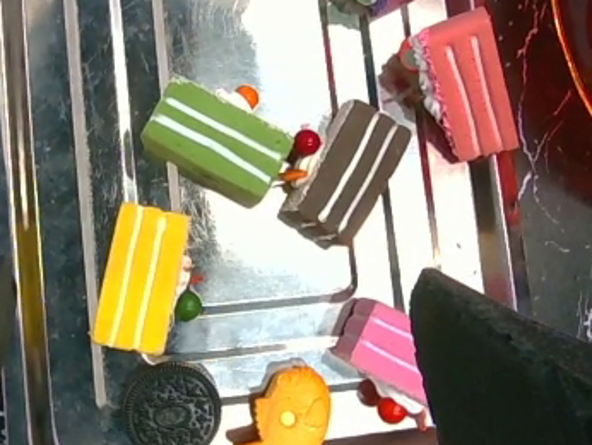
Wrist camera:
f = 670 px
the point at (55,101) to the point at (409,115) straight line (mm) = 181
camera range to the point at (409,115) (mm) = 356
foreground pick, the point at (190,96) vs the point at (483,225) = point at (190,96)
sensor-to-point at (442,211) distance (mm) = 355
